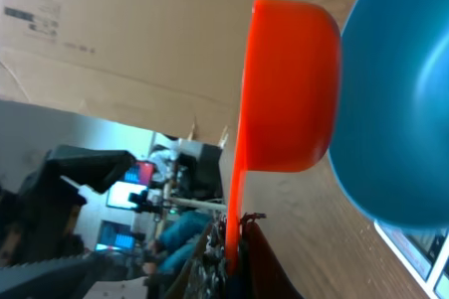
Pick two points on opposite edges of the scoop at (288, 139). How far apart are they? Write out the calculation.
Physical size ≈ 2.8 cm
Edge pixels: (238, 134), (328, 144)
Size in pixels = √((328 - 238)² + (144 - 134)²) = 91 px
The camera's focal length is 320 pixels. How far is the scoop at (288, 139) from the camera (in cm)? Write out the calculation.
Depth = focal length × physical size / size in pixels = 320 × 2.8 / 91 = 9.8 cm
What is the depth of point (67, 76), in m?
0.93
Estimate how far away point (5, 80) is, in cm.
90.6
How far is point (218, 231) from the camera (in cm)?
8.3
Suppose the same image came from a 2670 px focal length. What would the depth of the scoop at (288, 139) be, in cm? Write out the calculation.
Depth = focal length × physical size / size in pixels = 2670 × 2.8 / 91 = 82.2 cm
